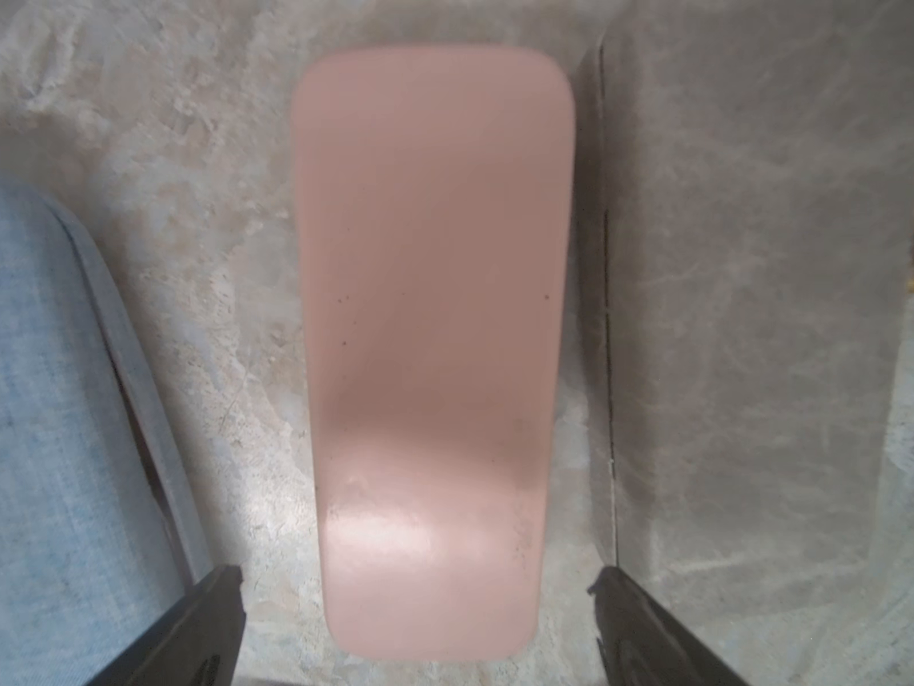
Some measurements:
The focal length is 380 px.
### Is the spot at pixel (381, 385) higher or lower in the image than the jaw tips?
Higher.

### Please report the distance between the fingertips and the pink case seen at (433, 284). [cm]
About 6.8 cm.

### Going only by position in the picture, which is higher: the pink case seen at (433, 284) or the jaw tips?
The pink case seen at (433, 284).

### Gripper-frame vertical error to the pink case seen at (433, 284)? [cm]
5.9 cm up.

